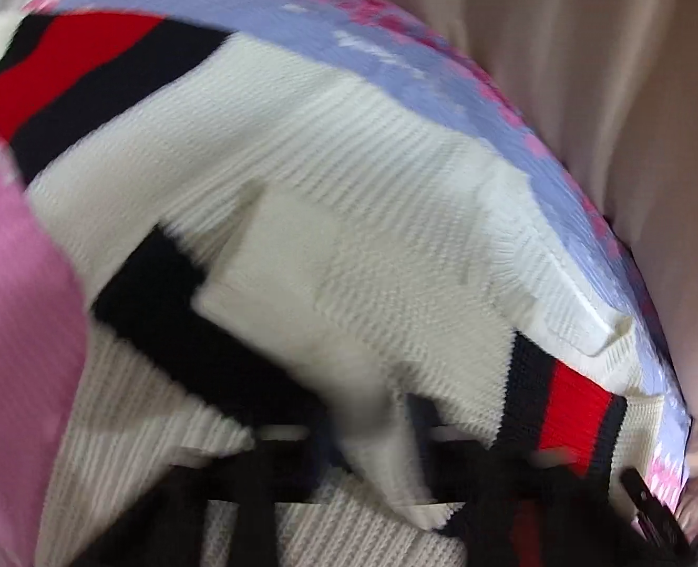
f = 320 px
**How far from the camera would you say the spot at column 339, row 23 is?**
22.8 cm.

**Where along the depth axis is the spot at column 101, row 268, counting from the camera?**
10.9 cm.

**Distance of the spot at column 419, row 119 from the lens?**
22.2 cm.

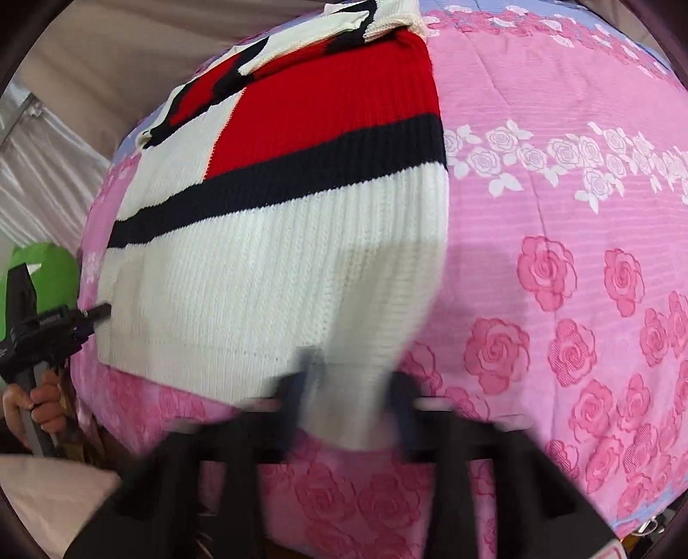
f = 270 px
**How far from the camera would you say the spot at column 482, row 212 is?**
12.4 cm.

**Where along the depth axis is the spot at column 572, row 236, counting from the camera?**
10.2 cm.

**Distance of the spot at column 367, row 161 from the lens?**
13.8 cm.

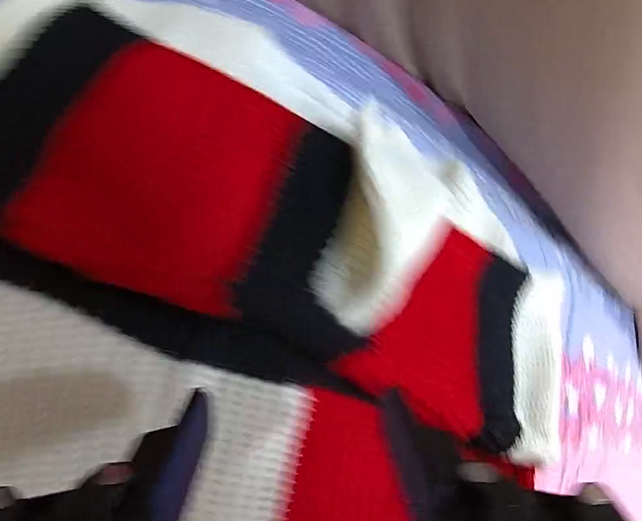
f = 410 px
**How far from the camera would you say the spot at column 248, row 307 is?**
16.3 cm.

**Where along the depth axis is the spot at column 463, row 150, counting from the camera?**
41.7 cm.

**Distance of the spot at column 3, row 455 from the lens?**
10.1 cm.

